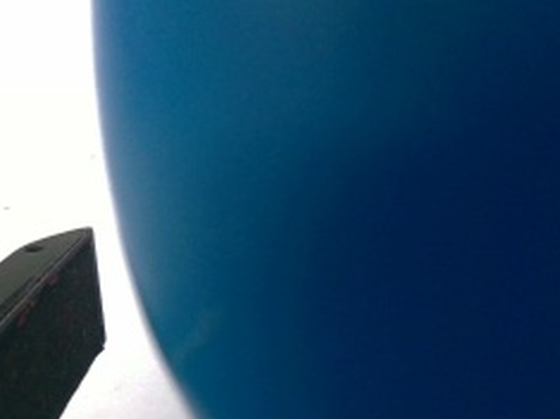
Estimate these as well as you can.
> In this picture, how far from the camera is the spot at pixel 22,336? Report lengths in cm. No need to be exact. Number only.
7
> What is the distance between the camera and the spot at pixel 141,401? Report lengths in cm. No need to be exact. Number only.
16
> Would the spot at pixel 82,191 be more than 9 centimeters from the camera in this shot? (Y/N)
Y
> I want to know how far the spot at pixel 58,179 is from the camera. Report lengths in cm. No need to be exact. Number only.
21
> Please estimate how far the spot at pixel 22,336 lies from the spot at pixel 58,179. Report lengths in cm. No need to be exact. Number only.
15
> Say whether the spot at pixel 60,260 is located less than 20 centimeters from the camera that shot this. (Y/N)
Y
